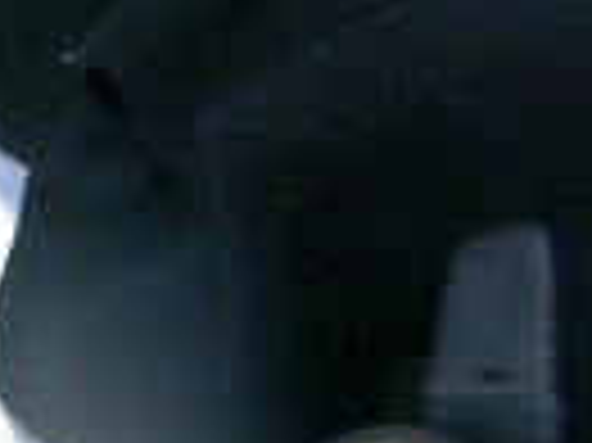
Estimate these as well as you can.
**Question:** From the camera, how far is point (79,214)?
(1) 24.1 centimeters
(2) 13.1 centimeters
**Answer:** 2

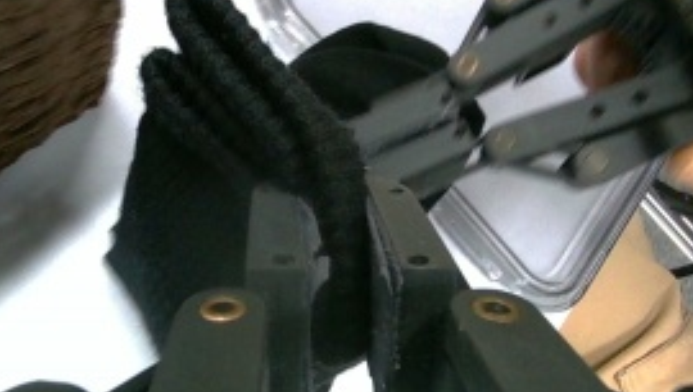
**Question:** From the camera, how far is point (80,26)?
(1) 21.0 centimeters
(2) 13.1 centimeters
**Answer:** 2

